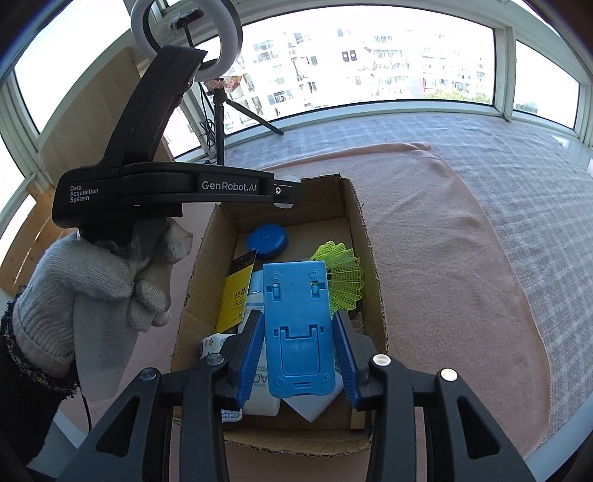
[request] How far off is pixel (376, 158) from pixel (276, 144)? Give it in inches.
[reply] Somewhere around 9.5 inches.
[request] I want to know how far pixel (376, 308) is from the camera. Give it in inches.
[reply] Looks like 6.2 inches.
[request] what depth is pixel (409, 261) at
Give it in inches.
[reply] Maybe 9.0 inches.
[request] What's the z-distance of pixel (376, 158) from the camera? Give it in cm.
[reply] I'd say 34.8 centimeters.
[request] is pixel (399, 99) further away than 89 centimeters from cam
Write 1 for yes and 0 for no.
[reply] 0
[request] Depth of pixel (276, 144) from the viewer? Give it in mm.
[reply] It's about 476 millimeters away.
